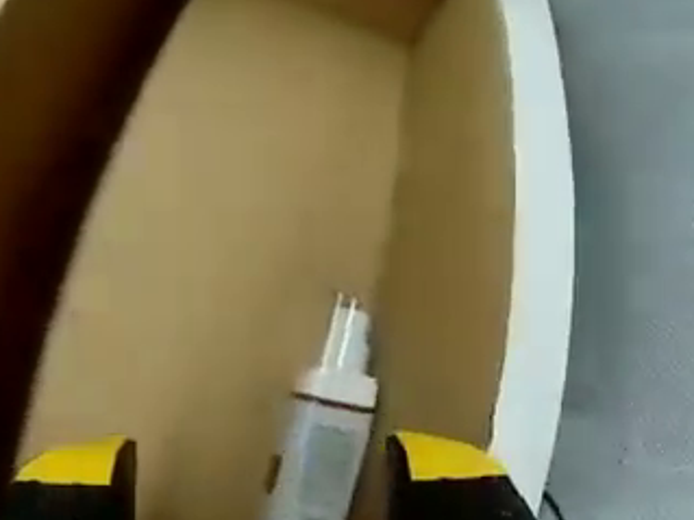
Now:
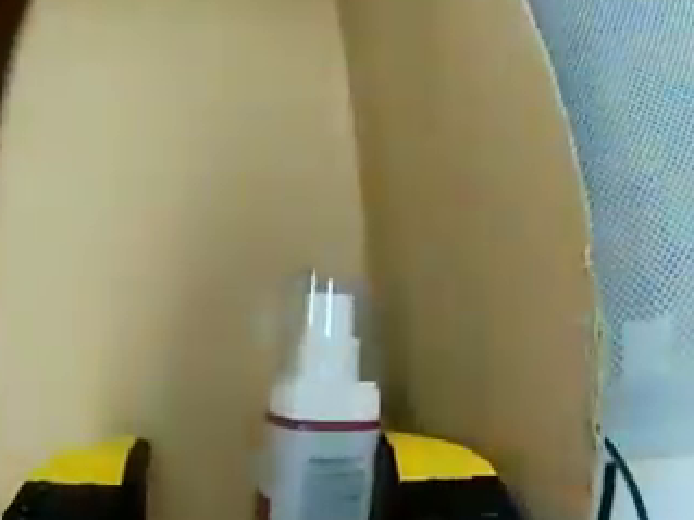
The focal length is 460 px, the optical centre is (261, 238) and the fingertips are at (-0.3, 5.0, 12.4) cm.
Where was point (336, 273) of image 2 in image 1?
[357, 296]
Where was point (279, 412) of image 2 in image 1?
[301, 390]
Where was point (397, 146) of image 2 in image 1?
[418, 213]
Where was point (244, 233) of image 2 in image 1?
[292, 257]
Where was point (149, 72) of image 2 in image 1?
[249, 119]
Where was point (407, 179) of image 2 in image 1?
[419, 238]
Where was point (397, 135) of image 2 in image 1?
[420, 205]
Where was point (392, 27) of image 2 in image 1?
[436, 121]
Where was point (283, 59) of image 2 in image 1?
[353, 130]
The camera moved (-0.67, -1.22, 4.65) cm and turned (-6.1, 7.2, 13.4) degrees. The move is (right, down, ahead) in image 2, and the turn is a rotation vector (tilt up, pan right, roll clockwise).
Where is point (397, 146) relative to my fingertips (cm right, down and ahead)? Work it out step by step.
Same point in image 1: (418, 213)
Lens distortion: small
Without the rotation = (418, 213) rotated by (6.1, -7.2, -13.4) degrees = (343, 137)
Shift in x = 343 - 397 = -54 px
Pixels from centre = 343 - 261 = 82 px
Depth = (focal length * move right - pixels from centre * move ahead) / shift = (460 * (-0.67) - 82 * 4.65) / (-54) = (-308.2 - 381.3) / (-54) = -689.5 / (-54) = 12.8 cm
Right of the camera: about 3.9 cm
Down from the camera: about -2.7 cm
Offset = (right, down, depth) - fingertips = (3.9, -2.7, 12.8) - (-0.3, 5.0, 12.4) = (4.2, -7.7, 0.4) cm
Between the fingers? no
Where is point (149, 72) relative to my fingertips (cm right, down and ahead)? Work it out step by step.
Same point in image 1: (249, 119)
Lens distortion: small
Without the rotation = (249, 119) rotated by (6.1, -7.2, -13.4) degrees = (155, 77)
Shift in x = 155 - 149 = 6 px, too small to triangulate
Estimated depth: about 14.8 cm
Right of the camera: about -3.9 cm
Down from the camera: about -5.7 cm
Offset = (right, down, depth) - fingertips = (-3.9, -5.7, 14.8) - (-0.3, 5.0, 12.4) = (-3.6, -10.7, 2.4) cm
Between the fingers? no
